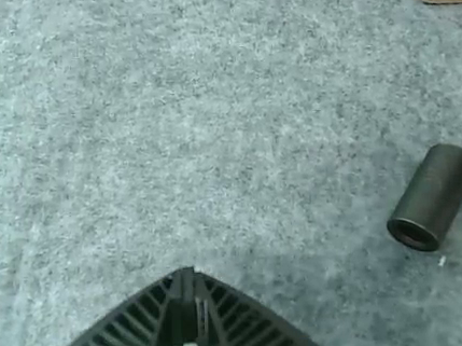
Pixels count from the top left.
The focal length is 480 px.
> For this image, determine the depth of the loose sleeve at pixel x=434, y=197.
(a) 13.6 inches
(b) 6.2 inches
b
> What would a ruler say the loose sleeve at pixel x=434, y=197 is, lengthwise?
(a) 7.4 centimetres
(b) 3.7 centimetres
b
